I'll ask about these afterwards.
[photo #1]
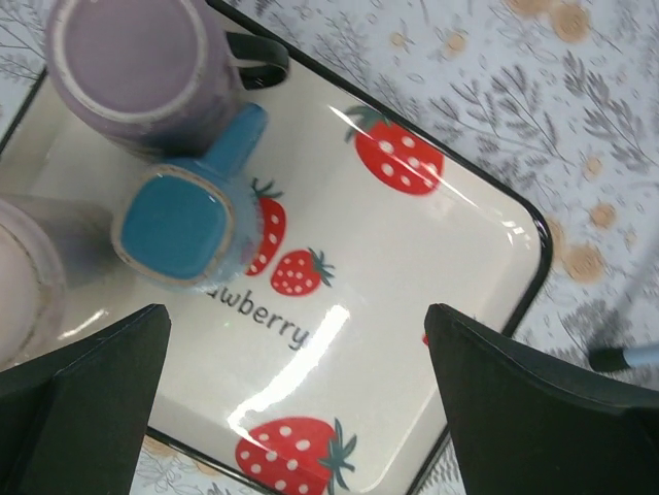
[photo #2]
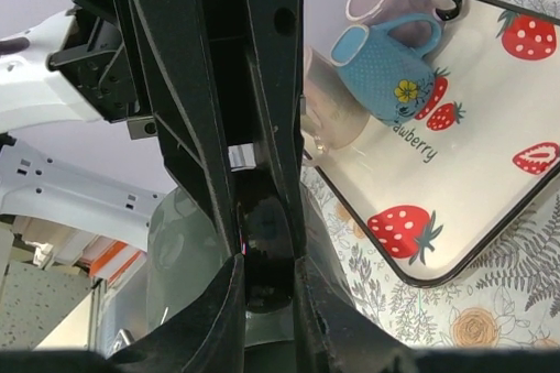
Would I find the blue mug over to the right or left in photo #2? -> right
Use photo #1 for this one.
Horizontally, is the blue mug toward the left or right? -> left
